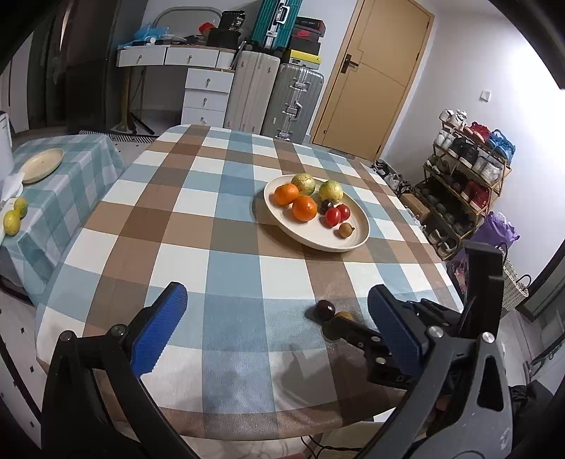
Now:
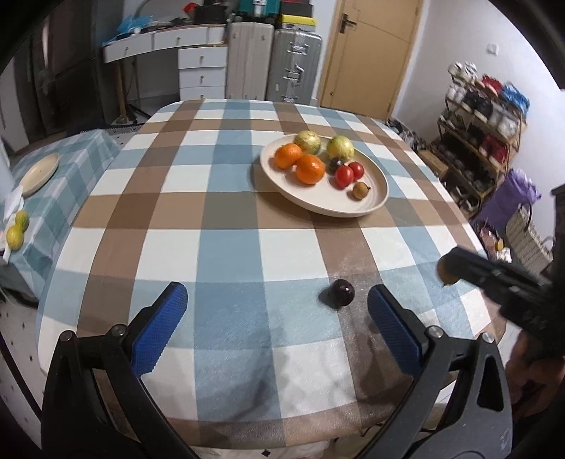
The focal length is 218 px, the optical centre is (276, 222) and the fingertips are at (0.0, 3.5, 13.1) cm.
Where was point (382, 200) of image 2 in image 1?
[363, 239]
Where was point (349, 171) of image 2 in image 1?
[337, 212]
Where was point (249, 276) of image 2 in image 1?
[250, 293]
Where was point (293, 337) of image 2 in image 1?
[285, 344]
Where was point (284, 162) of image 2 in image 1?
[283, 200]
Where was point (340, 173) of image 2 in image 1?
[329, 214]
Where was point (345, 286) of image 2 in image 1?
[328, 305]
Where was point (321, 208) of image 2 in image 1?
[311, 242]
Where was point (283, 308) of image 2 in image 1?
[278, 321]
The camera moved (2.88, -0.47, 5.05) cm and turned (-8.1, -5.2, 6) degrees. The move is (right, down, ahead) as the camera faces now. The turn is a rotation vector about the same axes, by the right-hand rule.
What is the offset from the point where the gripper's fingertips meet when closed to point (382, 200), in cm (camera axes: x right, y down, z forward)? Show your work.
Match in image 1: (363, 239)
Lens distortion: small
With the camera's turn undone = (363, 239) rotated by (8.1, 5.2, -6) degrees = (387, 198)
Disparity in x = 387 - 382 = 5 px, too small to triangulate
Depth by eye: about 30.9 cm
Right of the camera: about 16.3 cm
Down from the camera: about -3.3 cm
Offset = (right, down, depth) - fingertips = (16.3, -3.3, 30.9) - (0.0, 3.5, 13.1) = (16.3, -6.8, 17.8) cm
Would the fingertips close on that exact spot? no
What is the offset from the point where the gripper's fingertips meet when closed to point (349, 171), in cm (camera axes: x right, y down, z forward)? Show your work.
Match in image 1: (337, 212)
Lens distortion: small
With the camera's turn undone = (337, 212) rotated by (8.1, 5.2, -6) degrees = (357, 172)
Disparity in x = 357 - 349 = 8 px, too small to triangulate
Depth by eye: about 33.9 cm
Right of the camera: about 11.9 cm
Down from the camera: about -8.5 cm
Offset = (right, down, depth) - fingertips = (11.9, -8.5, 33.9) - (0.0, 3.5, 13.1) = (11.9, -12.0, 20.8) cm
Would the fingertips close on that exact spot? no
